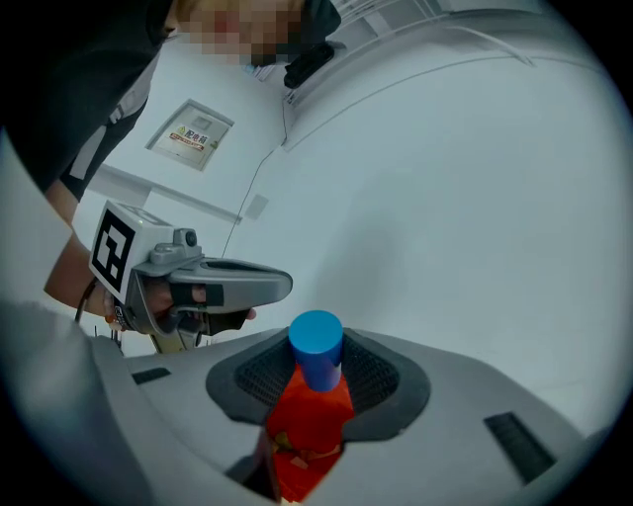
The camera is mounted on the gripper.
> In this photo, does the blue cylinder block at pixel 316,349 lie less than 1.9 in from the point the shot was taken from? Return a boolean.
false
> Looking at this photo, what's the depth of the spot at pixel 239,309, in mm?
Approximately 118 mm.
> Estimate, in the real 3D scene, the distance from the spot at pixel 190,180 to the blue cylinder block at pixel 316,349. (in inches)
Just about 47.5 in.
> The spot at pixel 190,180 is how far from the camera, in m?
Somewhere near 0.756 m.
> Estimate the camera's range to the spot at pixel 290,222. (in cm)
Close to 70.9 cm.
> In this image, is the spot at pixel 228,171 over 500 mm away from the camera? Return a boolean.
true
